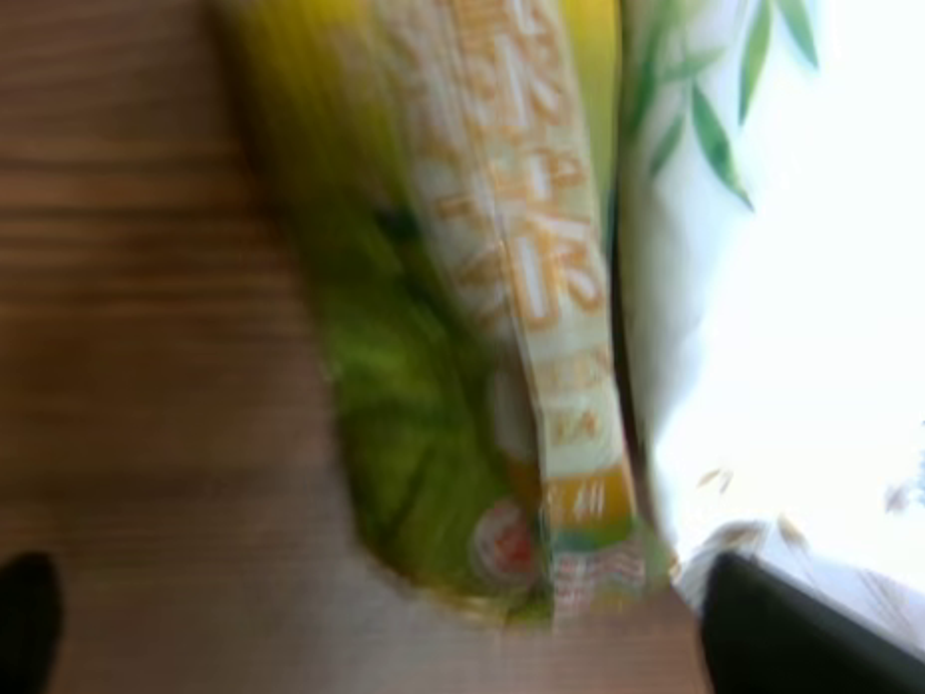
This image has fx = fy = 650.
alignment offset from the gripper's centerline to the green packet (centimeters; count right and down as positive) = [+1, -7]
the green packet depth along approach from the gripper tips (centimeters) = 1
